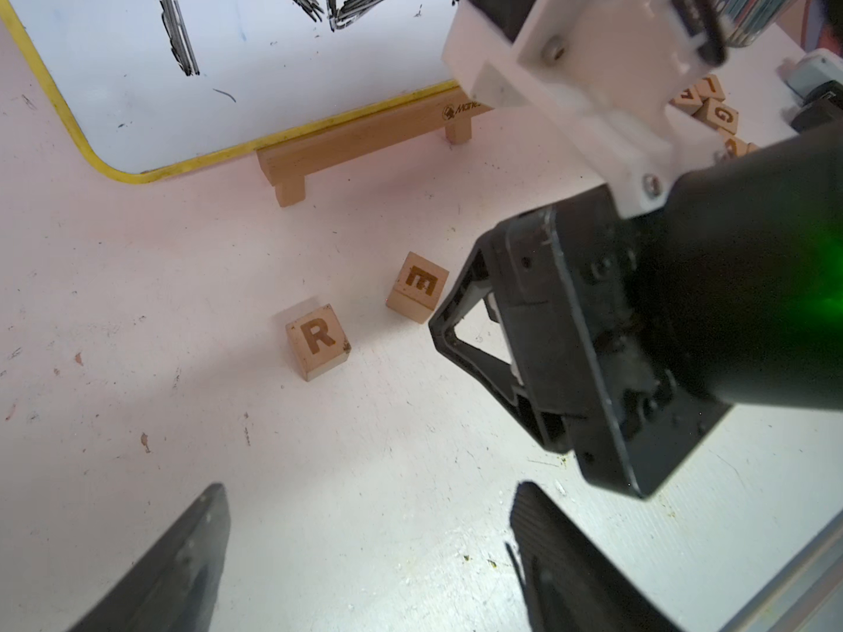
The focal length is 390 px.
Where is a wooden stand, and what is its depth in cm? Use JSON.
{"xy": [308, 154], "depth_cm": 24.2}
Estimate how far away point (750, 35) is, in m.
0.44
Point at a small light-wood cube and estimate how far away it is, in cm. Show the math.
Position in the image: (320, 344)
Endpoints: (305, 315), (330, 368)
Span in the image = sqrt((330 - 305)^2 + (368 - 315)^2) = 59 px
Physical span: about 3.3 cm
Distance from the camera = focal length * physical span / span in the image = 390 * 3.3 / 59 = 21.8 cm
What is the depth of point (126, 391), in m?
0.23
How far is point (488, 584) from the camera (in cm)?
22.2
